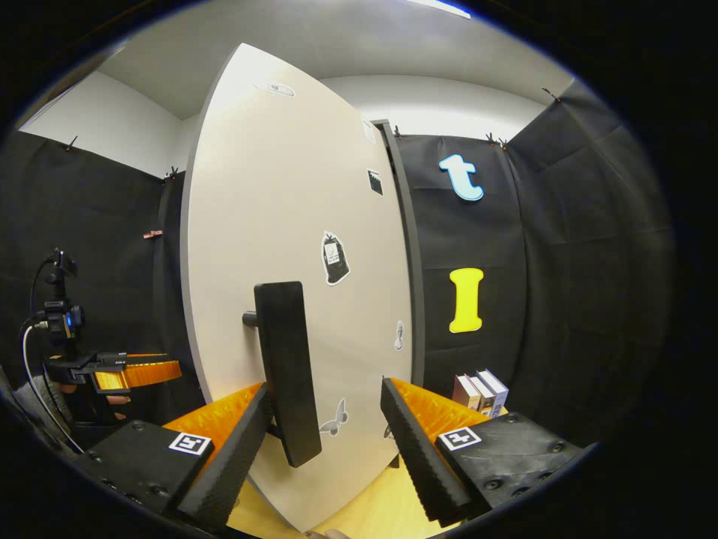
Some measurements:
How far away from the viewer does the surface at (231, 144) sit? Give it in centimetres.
13.4
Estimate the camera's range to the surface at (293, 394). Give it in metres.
0.123
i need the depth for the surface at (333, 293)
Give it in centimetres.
21.7
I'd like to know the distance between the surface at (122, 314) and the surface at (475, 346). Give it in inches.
66.1
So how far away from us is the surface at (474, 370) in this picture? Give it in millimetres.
996
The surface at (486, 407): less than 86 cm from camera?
yes
